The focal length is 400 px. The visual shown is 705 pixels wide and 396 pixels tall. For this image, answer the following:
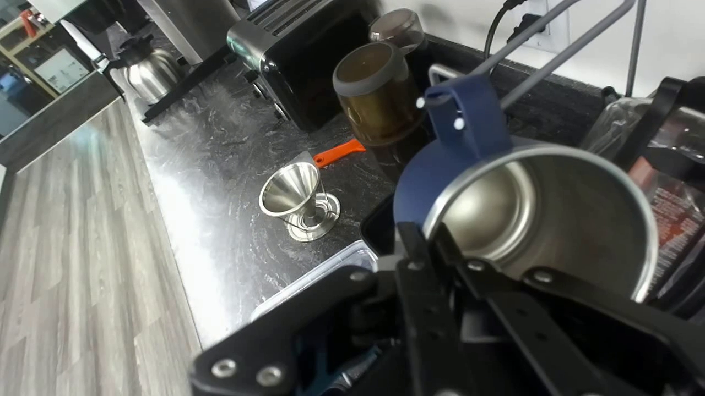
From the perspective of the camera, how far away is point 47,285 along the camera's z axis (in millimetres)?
2681

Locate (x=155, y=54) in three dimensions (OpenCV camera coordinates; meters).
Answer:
(-0.615, -0.455, 1.264)

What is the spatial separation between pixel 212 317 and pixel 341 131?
0.409 m

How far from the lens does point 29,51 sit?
4641 mm

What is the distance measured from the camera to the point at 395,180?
621 mm

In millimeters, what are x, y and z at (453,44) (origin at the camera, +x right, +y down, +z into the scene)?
(158, -244, 635)

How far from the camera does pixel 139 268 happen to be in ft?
7.717

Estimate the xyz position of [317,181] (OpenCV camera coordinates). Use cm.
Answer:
(-5.3, -2.7, 61.0)

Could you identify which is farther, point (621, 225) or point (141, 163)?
point (141, 163)

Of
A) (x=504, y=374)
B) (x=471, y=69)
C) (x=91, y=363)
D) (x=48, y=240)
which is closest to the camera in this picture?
(x=504, y=374)

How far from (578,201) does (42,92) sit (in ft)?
20.523

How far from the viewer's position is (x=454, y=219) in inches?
8.44

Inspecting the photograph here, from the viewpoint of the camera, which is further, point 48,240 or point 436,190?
point 48,240

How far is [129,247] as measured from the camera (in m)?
2.539

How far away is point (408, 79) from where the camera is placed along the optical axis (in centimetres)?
51.6

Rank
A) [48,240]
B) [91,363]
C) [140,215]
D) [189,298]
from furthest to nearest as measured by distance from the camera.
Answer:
[48,240], [140,215], [91,363], [189,298]

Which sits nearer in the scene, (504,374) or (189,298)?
(504,374)

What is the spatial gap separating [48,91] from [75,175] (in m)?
2.039

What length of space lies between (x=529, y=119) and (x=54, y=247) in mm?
3461

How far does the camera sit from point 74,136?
4.351m

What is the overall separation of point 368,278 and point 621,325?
6.6 cm

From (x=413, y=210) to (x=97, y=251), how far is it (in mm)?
3048

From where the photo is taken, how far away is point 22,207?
3740mm
